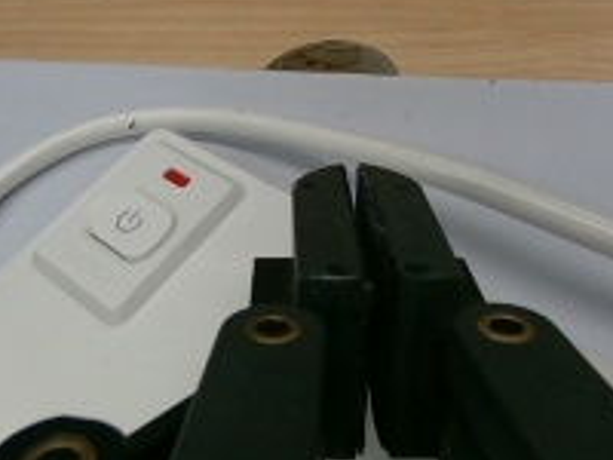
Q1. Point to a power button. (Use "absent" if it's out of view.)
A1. (133,225)

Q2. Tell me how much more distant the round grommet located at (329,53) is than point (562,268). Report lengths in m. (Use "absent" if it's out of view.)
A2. 0.086

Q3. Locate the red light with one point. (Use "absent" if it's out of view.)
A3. (176,179)

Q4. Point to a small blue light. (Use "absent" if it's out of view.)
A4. absent

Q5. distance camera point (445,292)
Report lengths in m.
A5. 0.076

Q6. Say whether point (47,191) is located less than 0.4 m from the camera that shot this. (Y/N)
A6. Y

